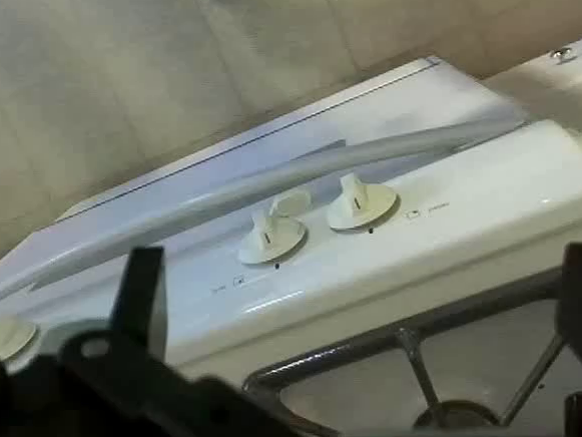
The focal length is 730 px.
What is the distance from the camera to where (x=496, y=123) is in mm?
627

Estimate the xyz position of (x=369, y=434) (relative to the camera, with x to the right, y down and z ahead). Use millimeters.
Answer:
(60, 169, 591)

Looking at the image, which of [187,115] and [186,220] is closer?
[186,220]

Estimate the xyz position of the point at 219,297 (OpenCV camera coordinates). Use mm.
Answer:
(-56, 61, 570)

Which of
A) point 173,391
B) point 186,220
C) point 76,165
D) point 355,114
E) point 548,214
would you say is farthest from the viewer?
point 76,165

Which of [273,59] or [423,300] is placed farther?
[273,59]

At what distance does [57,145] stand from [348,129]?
2.442ft

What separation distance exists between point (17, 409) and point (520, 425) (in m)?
0.53

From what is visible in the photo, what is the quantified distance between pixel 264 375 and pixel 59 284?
270 millimetres

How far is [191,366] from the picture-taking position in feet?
1.81

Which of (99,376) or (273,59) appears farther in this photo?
(273,59)

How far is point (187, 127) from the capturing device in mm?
1448

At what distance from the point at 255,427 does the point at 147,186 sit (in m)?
1.20

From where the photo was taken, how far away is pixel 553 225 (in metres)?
0.49

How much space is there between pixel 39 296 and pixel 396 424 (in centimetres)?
35.6

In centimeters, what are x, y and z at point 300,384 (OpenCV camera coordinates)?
(0.6, 12.6, 57.0)

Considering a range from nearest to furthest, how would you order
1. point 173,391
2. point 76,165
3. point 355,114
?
point 173,391 < point 355,114 < point 76,165

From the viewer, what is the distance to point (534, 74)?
1.12 meters

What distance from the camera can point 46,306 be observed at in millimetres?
679

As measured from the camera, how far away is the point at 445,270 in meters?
0.51

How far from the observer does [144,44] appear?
140.6 centimetres

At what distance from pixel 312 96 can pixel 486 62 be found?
0.32 m

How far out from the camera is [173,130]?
57.19 inches
